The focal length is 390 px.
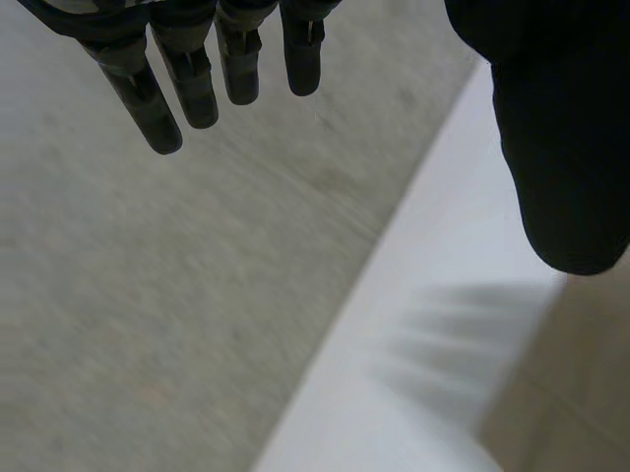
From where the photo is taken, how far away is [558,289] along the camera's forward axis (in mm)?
242

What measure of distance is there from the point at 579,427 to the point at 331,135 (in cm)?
44.3

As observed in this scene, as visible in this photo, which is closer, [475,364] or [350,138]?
[475,364]

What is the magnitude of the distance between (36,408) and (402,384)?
0.397 meters

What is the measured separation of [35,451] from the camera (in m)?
0.414

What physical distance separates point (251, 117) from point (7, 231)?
31.8 centimetres

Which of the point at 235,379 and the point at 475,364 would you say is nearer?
the point at 475,364

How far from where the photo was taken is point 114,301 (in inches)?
17.75

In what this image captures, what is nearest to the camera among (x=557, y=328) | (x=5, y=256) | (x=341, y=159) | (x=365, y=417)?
(x=557, y=328)

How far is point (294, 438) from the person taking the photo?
41.0 cm

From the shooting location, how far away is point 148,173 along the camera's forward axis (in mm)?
479

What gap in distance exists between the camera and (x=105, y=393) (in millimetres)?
437

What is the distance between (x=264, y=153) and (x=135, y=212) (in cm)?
17.9

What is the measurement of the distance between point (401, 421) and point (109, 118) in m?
0.470

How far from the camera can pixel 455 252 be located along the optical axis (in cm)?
35.8

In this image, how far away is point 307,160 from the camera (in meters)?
0.531

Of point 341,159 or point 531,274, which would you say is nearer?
point 531,274

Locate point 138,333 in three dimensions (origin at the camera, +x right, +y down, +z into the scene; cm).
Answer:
(-20.9, 11.2, 45.3)

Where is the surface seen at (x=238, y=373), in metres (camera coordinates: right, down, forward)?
(-0.095, 0.165, 0.474)

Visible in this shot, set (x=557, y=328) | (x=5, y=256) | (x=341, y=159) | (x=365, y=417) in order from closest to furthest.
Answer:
1. (x=557, y=328)
2. (x=365, y=417)
3. (x=5, y=256)
4. (x=341, y=159)

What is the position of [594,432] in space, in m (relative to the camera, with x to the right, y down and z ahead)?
(0.132, 0.092, 0.182)

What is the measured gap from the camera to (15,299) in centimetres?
42.8

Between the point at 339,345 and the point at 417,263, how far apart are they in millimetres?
136
